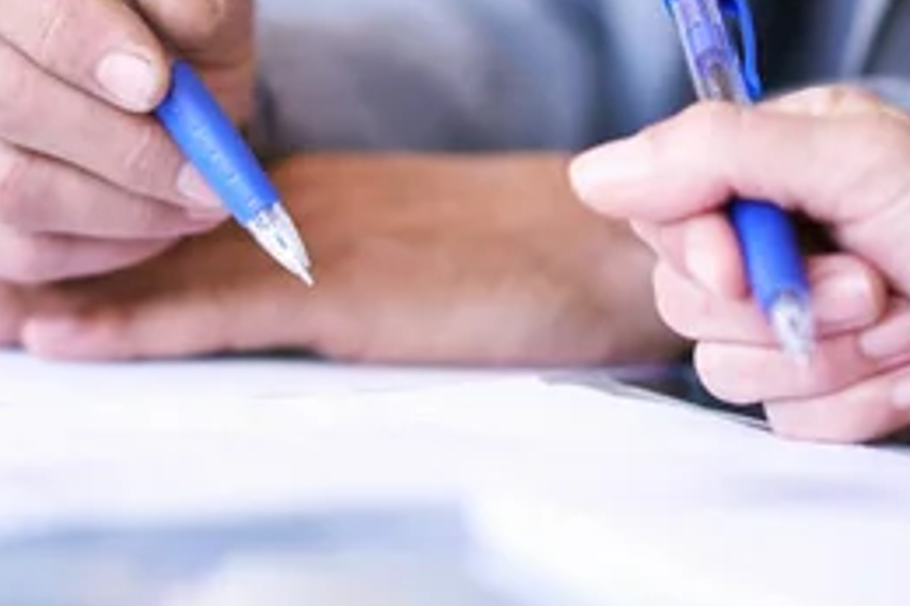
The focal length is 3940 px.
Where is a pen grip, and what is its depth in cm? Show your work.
Pixel: (215, 145)
Edge pixels: (173, 68), (260, 211)
Apparent size = √((260 - 173)² + (211 - 68)²) = 167 px
Real size ≈ 3.7 cm
Depth = focal length × real size / apparent size = 3940 × 3.7 / 167 = 87.3 cm
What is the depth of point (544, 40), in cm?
118.0
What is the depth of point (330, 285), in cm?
96.4
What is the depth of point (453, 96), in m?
1.142
